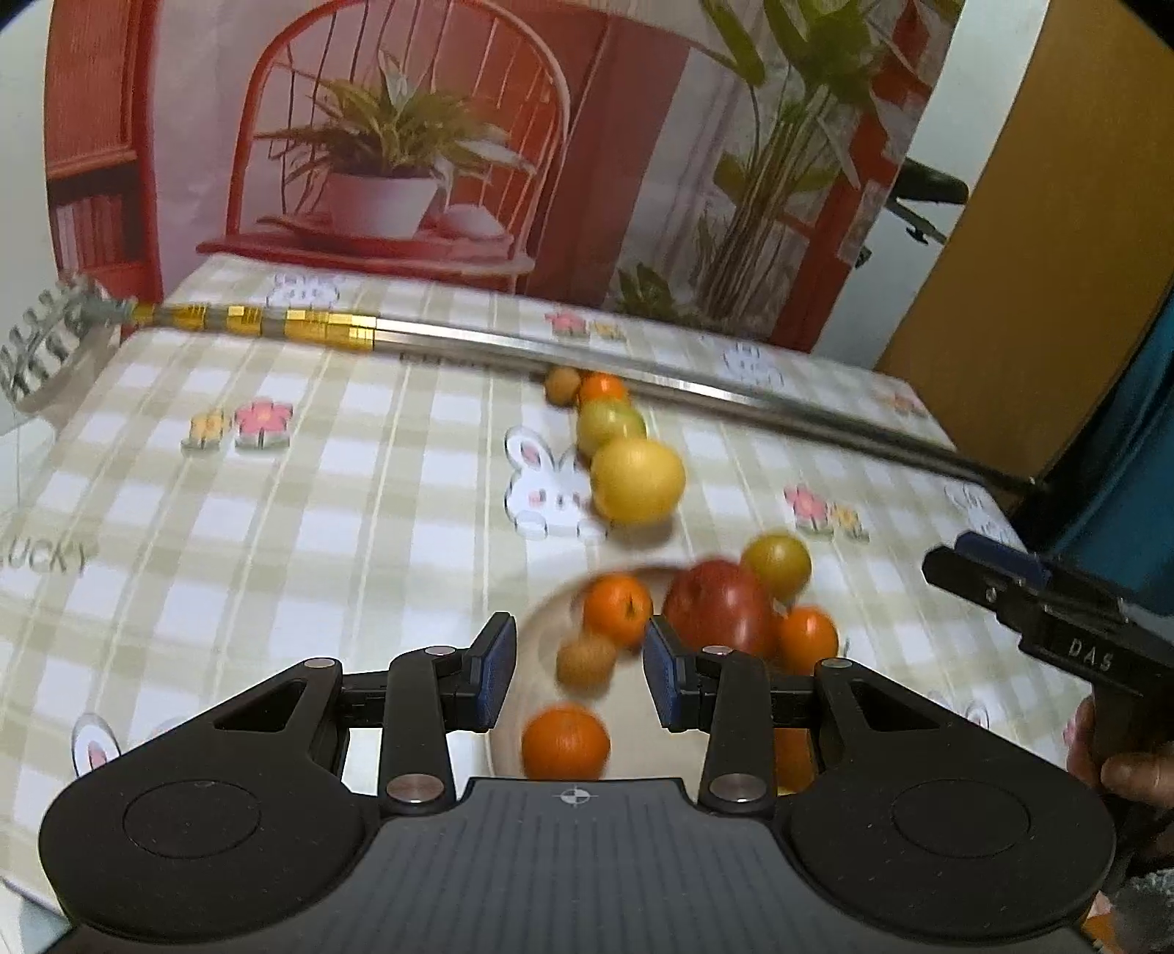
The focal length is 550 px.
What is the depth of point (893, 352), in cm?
71.2
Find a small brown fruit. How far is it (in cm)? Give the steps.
Position in the image: (587, 662)
Edges: (557, 654), (613, 673)
Span in the image = sqrt((613 - 557)^2 + (673 - 654)^2) = 59 px
Real span: about 2.8 cm
Depth = focal length * real span / span in the image = 550 * 2.8 / 59 = 26.1 cm
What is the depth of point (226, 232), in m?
0.557
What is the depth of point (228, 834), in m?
0.043
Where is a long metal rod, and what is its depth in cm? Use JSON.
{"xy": [585, 359], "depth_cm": 42.7}
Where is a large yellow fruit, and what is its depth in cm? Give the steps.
Position in the image: (635, 479)
Edges: (591, 483), (686, 483)
Span in the image = 686 - 591 = 95 px
Real span: about 5.8 cm
Depth = focal length * real span / span in the image = 550 * 5.8 / 95 = 33.6 cm
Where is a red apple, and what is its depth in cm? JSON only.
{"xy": [720, 610], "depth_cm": 24.4}
